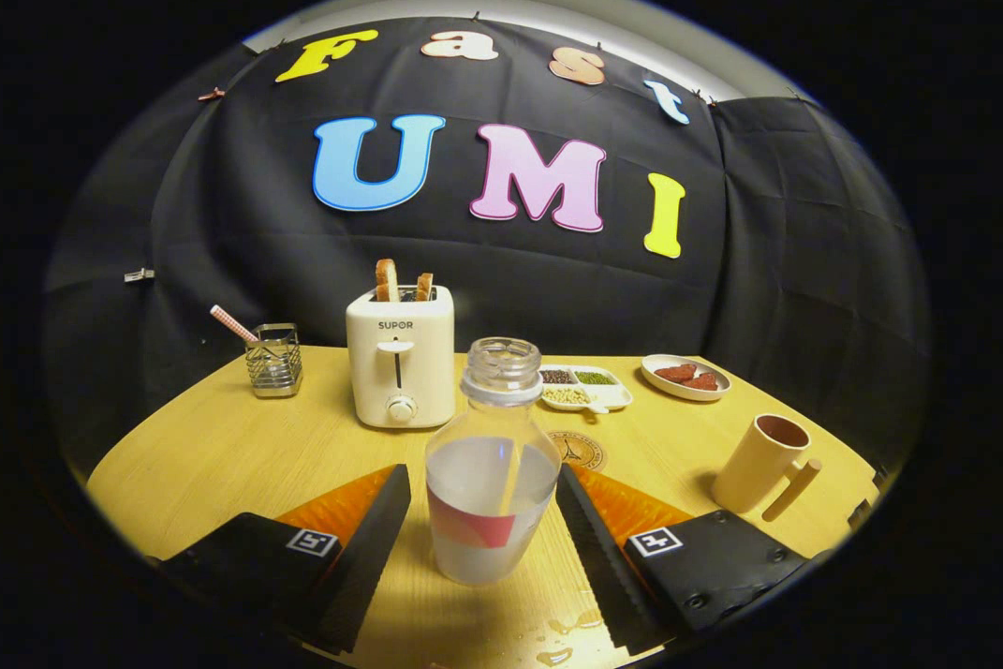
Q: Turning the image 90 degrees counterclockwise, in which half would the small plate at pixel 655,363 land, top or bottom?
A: top
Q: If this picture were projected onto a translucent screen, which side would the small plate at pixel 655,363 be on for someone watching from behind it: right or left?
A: left
